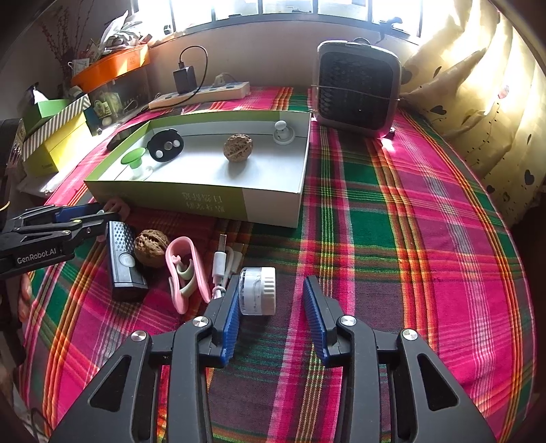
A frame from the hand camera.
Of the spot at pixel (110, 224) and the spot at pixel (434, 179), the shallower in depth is the spot at pixel (110, 224).
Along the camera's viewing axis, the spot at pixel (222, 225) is 0.161 m out.
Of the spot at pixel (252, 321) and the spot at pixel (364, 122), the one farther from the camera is the spot at pixel (364, 122).
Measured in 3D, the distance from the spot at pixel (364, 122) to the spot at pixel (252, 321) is 0.262 m.
